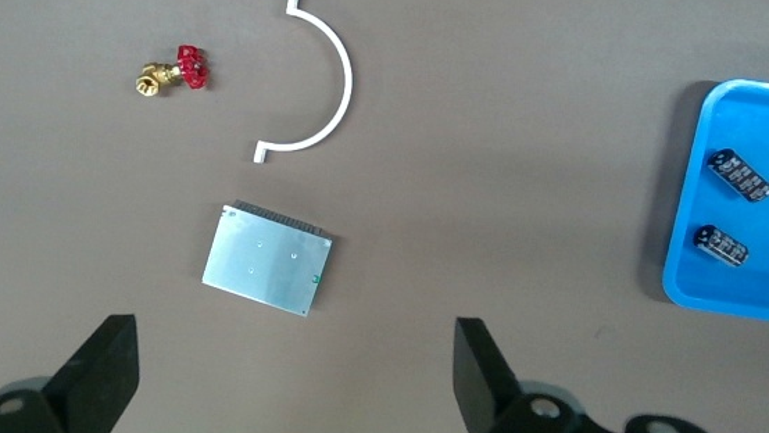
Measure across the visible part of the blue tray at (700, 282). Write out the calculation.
True size ≈ 25.3 cm
Opposite edges: (716, 86), (716, 311)
Size in pixels = 311 − 86 = 225 px
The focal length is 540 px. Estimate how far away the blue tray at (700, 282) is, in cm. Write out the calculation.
Distance = focal length × true size ÷ size in pixels = 540 × 25.3 ÷ 225 = 60.7 cm
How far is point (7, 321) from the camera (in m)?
0.684
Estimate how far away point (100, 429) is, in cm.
12.6
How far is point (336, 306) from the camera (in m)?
0.659
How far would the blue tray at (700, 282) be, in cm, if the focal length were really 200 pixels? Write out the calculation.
Distance = focal length × true size ÷ size in pixels = 200 × 25.3 ÷ 225 = 22.5 cm
